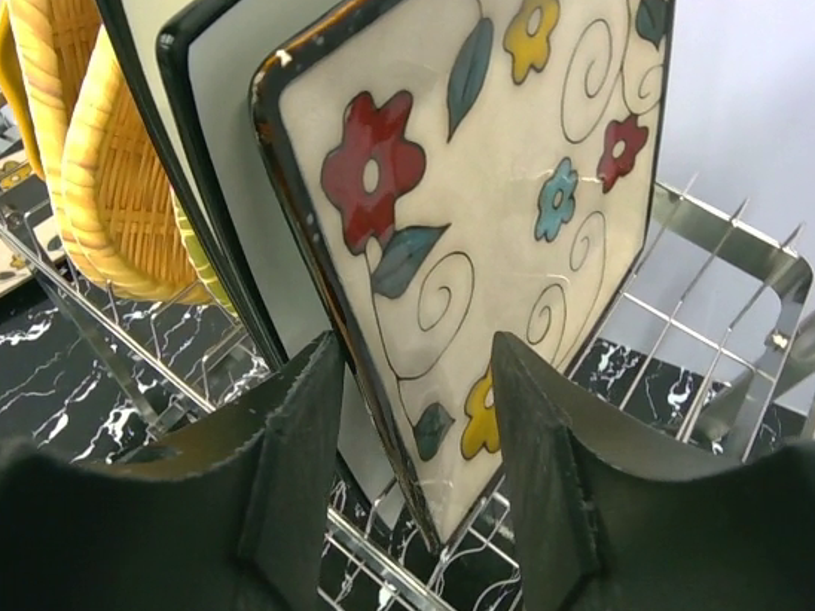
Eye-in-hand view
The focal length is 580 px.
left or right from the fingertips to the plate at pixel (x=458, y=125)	Right
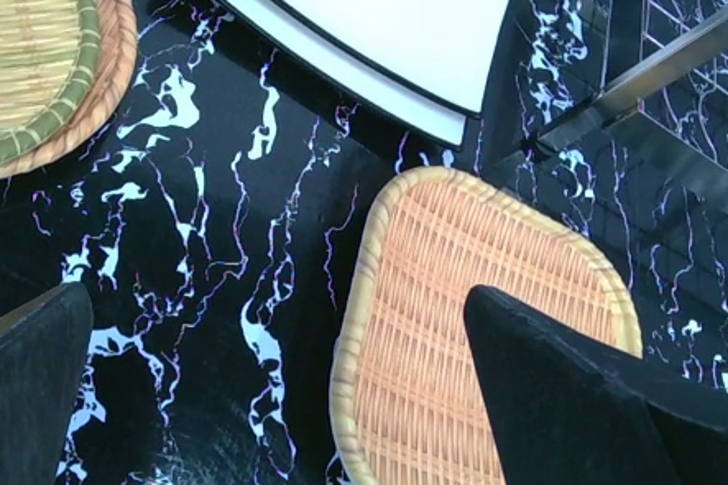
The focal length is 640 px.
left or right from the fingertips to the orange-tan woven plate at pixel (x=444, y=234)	Right
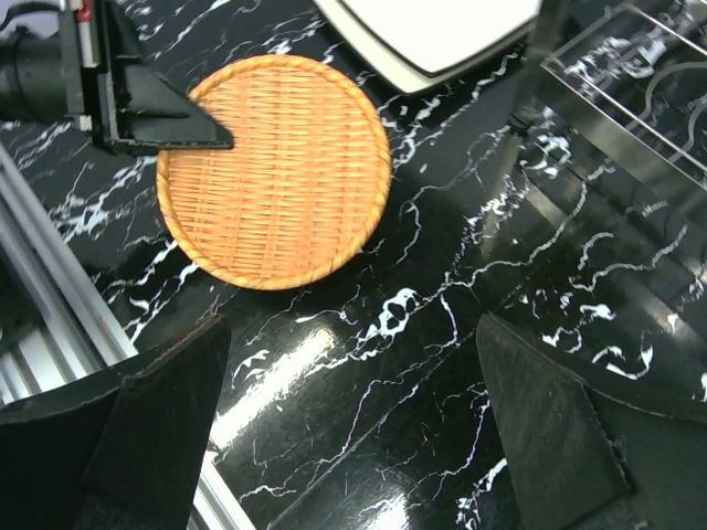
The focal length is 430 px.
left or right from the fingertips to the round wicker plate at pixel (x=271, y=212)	Left
